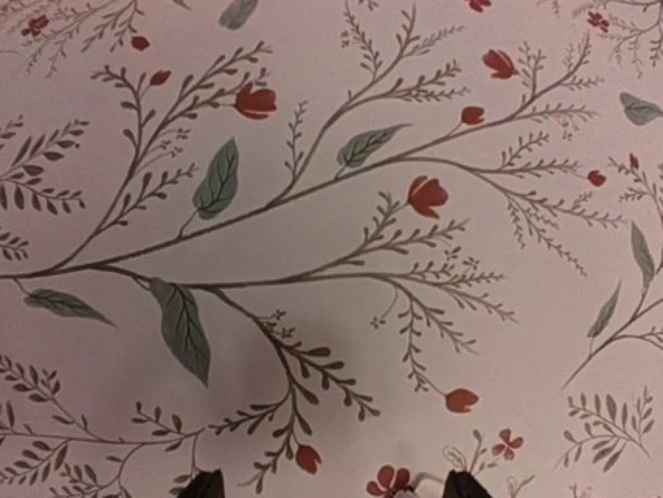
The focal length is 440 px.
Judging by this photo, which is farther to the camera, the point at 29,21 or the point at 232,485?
the point at 29,21

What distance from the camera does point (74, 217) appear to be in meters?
0.150

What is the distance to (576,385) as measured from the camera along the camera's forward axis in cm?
14.9

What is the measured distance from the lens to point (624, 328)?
6.10 inches

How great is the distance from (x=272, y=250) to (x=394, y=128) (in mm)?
65

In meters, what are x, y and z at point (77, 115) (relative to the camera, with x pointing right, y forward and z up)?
(-0.105, 0.159, 0.057)

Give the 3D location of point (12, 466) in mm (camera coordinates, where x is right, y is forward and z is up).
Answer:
(-126, 129, -84)

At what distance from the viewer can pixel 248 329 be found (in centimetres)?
14.6

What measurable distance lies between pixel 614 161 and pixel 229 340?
0.584ft

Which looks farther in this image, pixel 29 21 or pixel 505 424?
pixel 29 21

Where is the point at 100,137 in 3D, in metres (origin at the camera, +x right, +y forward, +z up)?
(-0.092, 0.157, 0.045)

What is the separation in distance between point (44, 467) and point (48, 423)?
0.73 inches

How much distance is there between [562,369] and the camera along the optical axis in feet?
0.492

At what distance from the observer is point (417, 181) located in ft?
0.527

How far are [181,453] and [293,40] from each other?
164 millimetres

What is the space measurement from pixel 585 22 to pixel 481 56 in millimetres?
76

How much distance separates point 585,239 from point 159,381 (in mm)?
172

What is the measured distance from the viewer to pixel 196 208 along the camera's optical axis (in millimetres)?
154

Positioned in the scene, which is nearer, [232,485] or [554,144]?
[232,485]

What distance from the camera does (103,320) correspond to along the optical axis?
5.65 inches

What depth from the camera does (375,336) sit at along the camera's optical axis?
14.9 cm
